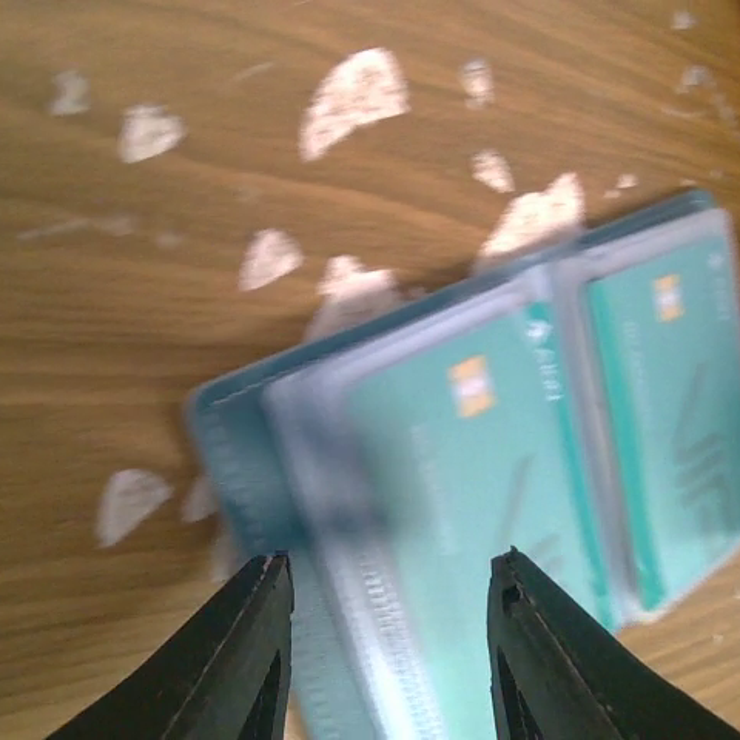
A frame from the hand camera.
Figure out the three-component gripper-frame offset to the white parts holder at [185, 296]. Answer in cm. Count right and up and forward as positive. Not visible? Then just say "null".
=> null
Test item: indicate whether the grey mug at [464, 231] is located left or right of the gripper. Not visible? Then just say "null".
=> null
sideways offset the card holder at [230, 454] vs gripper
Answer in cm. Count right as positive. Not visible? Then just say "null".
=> -2.6
